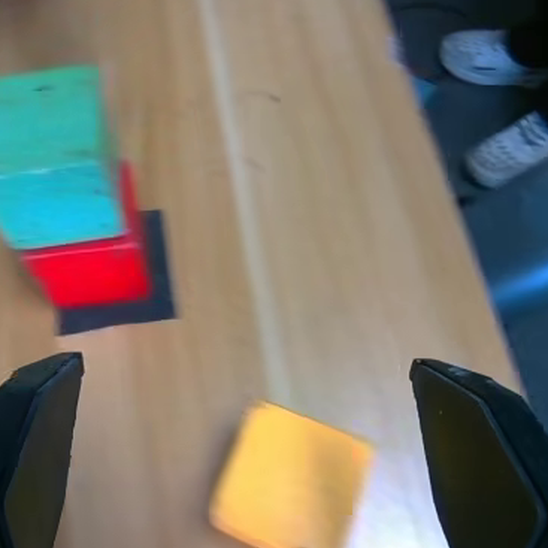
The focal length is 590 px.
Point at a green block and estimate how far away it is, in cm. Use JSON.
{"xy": [45, 167], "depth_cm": 16.7}
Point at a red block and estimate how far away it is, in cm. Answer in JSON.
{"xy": [100, 272], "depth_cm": 21.4}
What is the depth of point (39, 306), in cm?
23.9
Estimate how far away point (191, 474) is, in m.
0.21
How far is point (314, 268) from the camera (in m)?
0.24
